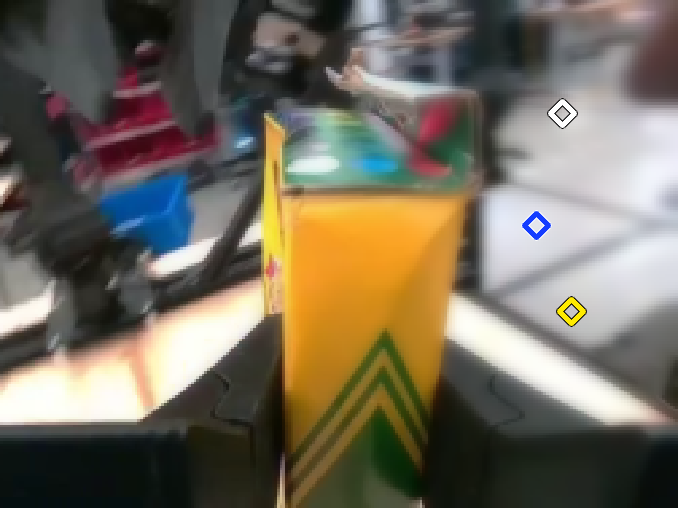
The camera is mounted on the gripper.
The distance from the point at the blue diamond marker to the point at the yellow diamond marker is 0.797 m.
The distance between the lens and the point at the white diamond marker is 4.376 m.
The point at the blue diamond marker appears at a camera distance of 2.521 m.
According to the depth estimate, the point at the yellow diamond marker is 1.833 m from the camera.
